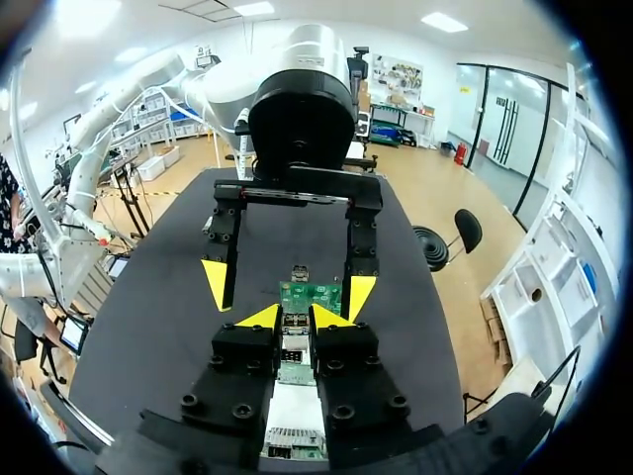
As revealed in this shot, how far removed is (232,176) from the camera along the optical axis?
0.66m

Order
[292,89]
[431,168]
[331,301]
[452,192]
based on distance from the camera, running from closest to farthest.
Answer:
[292,89], [331,301], [452,192], [431,168]

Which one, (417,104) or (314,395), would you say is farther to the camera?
(417,104)

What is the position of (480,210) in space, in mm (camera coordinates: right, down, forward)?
(2195, -256, 1892)

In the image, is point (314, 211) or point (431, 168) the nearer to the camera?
point (314, 211)

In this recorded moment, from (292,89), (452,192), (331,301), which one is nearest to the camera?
(292,89)

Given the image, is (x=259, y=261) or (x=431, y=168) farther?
(x=431, y=168)

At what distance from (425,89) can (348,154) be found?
2.72 meters

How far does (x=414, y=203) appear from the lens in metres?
1.90

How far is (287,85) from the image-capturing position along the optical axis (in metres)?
0.10

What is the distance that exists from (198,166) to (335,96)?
3.03m

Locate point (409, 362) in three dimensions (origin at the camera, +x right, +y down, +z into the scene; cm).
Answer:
(16.1, 19.9, 23.9)

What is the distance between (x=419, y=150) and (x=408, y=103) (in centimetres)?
97.4

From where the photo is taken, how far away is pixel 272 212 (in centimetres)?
51.3

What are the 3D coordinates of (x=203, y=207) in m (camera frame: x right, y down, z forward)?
(-0.274, -0.065, 0.524)

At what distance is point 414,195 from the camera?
2019 millimetres

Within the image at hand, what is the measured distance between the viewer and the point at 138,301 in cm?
29.5

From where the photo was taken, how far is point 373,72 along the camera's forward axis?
2.78 m

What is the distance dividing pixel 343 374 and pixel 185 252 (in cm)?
43.3

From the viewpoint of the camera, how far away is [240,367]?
65 millimetres

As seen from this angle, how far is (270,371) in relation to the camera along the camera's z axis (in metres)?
0.07

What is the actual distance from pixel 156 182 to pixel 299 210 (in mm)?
2768

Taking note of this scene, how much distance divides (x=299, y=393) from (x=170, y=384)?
19.1cm
